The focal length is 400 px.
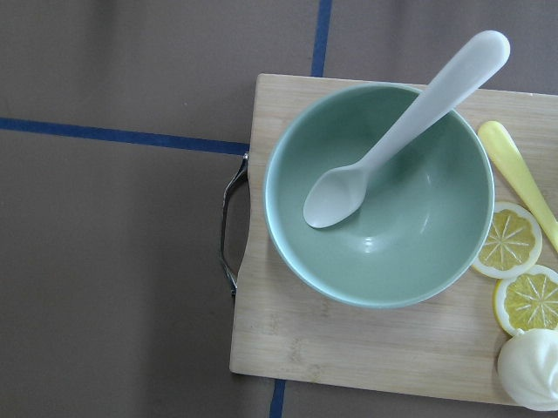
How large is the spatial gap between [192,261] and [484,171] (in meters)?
0.229

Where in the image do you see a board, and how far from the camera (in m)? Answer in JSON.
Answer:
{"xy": [306, 349], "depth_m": 0.317}

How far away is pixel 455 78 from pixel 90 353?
0.346 metres

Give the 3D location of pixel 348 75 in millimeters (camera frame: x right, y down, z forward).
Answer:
(56, -108, 330)

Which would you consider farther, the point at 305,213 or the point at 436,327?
the point at 436,327

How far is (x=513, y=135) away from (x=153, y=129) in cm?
28.8

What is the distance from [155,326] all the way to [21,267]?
0.420ft

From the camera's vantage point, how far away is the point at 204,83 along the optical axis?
337 millimetres

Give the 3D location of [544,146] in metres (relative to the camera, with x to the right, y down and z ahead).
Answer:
(0.202, -0.047, 0.307)

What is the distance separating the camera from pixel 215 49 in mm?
336

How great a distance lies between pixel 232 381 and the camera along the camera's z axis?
336 millimetres

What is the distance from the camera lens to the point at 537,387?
0.275 meters

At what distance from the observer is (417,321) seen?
0.312m

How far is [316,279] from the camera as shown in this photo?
0.251 meters

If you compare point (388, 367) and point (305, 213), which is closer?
point (305, 213)

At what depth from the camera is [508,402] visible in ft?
1.012

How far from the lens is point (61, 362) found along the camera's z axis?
345mm

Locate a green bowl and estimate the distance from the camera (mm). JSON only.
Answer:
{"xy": [418, 236], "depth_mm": 278}

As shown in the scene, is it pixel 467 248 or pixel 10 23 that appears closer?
pixel 467 248
